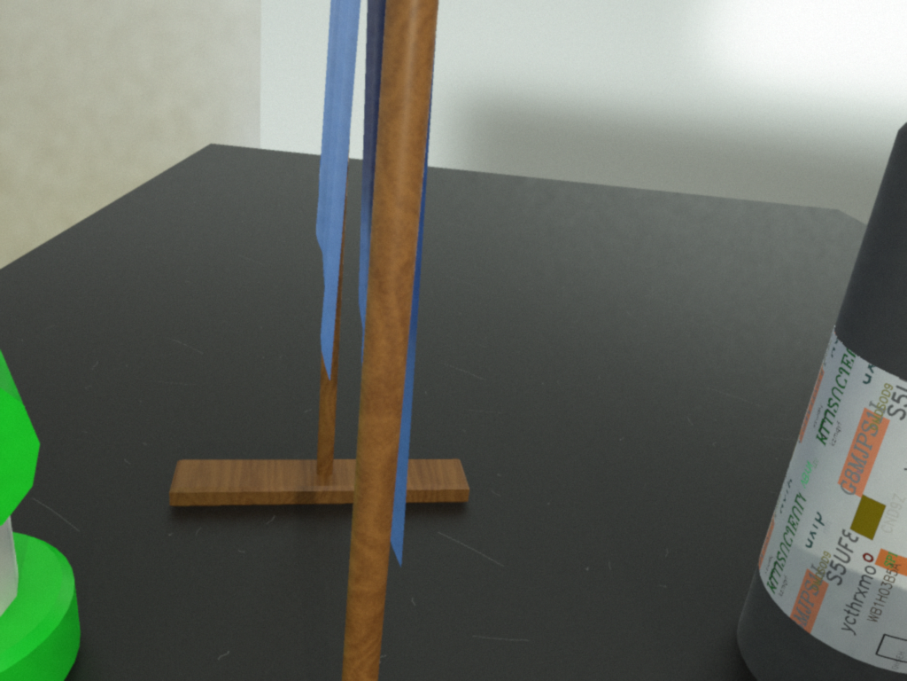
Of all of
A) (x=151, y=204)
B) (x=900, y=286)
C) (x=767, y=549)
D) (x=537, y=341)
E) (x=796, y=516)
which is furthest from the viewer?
(x=151, y=204)

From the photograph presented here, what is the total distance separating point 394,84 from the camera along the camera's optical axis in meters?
0.133

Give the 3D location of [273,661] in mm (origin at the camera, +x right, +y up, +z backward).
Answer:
(-75, -133, -325)

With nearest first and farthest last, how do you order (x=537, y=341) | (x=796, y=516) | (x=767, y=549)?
(x=796, y=516) < (x=767, y=549) < (x=537, y=341)

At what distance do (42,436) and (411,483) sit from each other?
0.724 feet

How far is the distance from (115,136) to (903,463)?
3.650 m

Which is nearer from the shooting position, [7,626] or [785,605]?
[7,626]

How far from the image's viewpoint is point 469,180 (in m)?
1.247

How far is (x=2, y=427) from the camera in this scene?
0.244 metres

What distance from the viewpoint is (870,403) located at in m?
0.283

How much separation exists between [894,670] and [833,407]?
0.105 metres

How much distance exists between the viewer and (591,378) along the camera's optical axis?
2.012ft

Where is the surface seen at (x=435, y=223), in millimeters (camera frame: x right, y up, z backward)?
(-23, 148, -988)

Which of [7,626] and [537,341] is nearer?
[7,626]

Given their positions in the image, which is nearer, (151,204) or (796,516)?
(796,516)

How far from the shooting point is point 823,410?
0.306 meters

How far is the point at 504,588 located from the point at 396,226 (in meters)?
0.279

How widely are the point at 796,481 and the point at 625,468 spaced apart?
0.582 feet

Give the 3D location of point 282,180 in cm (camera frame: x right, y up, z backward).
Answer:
(-24.4, 22.8, -111.2)

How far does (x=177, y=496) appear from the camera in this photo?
1.338 feet

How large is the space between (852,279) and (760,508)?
8.40 inches

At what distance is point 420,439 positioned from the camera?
0.501m

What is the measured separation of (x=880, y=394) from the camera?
27.9cm
